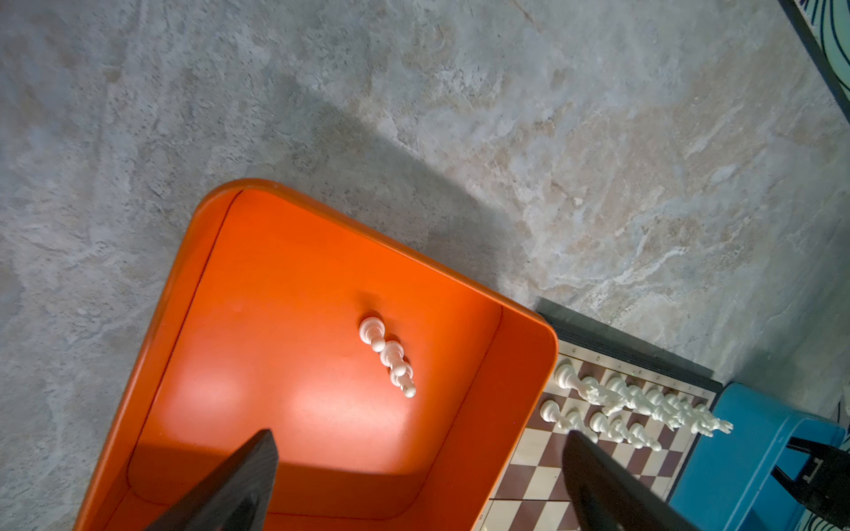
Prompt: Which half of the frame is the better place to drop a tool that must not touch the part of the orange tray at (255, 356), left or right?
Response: Right.

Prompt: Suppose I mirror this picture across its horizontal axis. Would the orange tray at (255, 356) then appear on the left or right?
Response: Left.

